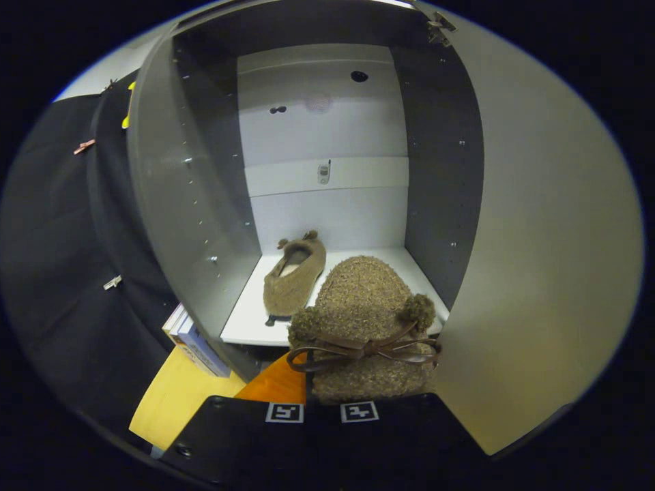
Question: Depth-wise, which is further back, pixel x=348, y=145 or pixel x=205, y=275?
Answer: pixel x=348, y=145

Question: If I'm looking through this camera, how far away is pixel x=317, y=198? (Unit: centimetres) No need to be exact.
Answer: 45 centimetres

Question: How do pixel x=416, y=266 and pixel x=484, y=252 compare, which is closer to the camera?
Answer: pixel x=484, y=252

